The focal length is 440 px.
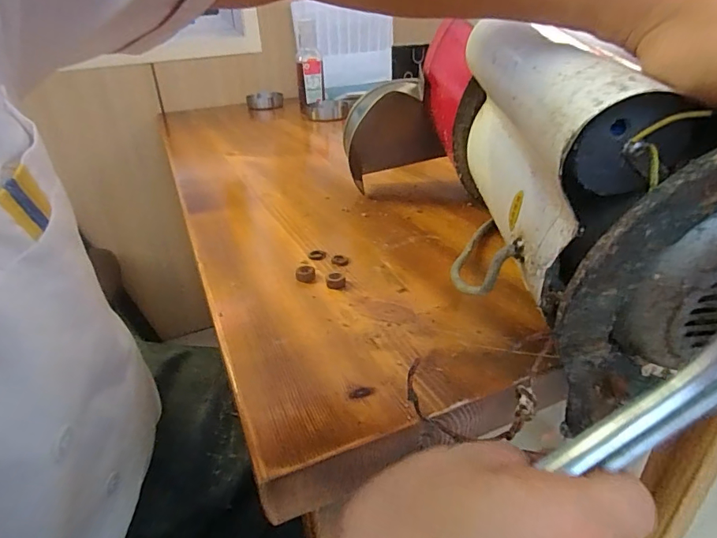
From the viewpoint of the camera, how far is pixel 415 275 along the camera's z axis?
401 mm

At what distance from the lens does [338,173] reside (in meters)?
0.67

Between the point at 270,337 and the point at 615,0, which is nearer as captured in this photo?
the point at 615,0

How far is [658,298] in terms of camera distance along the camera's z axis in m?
0.23

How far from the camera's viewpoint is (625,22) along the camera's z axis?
211 millimetres

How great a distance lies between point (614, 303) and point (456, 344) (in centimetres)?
11.2

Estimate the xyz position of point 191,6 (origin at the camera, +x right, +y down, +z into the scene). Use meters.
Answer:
(-0.108, -0.169, 0.277)

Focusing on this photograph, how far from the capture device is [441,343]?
319mm

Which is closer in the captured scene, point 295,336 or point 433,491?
point 433,491

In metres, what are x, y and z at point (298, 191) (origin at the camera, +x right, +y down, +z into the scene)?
(-0.083, -0.107, 0.604)

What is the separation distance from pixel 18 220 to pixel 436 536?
8.79 inches

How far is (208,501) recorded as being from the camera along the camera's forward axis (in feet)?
1.61

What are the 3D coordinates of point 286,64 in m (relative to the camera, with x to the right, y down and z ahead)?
(-0.213, -0.603, 1.283)

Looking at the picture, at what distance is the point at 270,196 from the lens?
1.937 ft

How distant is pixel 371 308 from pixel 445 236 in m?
0.15

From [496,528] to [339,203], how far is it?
0.45 meters

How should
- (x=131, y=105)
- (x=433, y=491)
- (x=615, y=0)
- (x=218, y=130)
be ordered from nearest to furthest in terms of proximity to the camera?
(x=433, y=491) < (x=615, y=0) < (x=218, y=130) < (x=131, y=105)

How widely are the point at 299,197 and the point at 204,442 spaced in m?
0.33

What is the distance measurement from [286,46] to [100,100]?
0.53 meters

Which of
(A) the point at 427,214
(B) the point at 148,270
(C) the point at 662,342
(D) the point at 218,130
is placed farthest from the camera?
(B) the point at 148,270

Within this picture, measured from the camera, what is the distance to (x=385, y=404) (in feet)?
0.89

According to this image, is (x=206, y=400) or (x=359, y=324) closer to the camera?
(x=359, y=324)

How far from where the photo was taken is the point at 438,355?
12.09 inches
